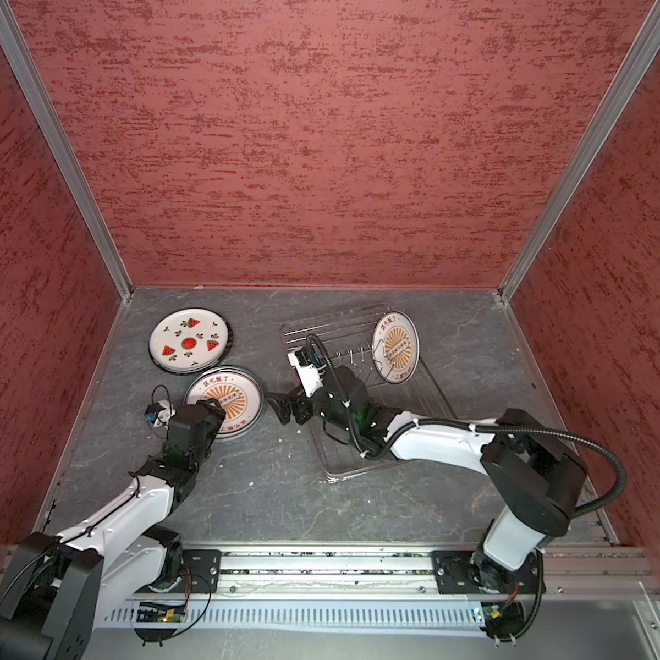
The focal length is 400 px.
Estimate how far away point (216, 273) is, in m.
1.237
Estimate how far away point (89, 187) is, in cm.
101.8
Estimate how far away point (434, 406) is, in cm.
91.2
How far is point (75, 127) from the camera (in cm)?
90.6
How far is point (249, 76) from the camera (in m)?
0.814
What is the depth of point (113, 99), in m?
0.858
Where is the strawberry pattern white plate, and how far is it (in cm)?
(185, 339), 107.9 cm
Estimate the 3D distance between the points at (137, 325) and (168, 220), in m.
0.319
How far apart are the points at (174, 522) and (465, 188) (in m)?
1.032
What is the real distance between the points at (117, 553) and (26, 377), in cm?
49.3
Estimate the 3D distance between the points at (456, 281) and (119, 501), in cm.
111.6
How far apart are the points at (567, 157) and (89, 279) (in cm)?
125.5
